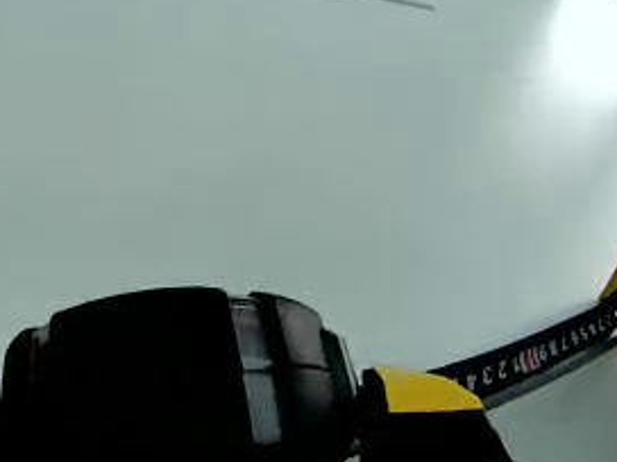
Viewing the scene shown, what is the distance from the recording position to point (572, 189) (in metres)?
0.305

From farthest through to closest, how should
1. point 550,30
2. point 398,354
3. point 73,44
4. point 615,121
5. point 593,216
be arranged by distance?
point 550,30 → point 615,121 → point 593,216 → point 73,44 → point 398,354

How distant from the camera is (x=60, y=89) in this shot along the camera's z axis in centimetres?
21.0

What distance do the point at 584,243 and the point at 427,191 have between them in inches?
4.75

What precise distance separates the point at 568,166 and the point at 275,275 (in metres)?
0.252

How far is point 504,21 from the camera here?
1.525ft

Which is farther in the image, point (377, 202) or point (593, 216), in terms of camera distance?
point (593, 216)

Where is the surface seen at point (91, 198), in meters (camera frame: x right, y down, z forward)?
(-0.088, -0.012, 0.182)

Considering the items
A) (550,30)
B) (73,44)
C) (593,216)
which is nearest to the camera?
(73,44)

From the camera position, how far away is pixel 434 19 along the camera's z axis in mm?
399

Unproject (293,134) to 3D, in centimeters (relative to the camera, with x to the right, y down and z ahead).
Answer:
(-0.7, -4.9, 24.4)

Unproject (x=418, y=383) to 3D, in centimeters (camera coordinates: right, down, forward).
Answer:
(2.5, 3.4, 10.2)

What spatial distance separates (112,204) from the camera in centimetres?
18.4

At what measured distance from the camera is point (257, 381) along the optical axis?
0.079 metres

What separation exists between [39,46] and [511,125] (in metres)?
0.316

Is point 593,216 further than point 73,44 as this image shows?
Yes

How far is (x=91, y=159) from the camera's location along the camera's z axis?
19.3cm

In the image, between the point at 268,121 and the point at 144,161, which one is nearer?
the point at 144,161

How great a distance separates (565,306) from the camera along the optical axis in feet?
0.770

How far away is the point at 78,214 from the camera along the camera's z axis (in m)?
0.176

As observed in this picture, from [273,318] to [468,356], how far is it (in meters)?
0.138

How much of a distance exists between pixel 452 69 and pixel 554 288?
0.622 ft

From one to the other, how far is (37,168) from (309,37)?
0.204 metres
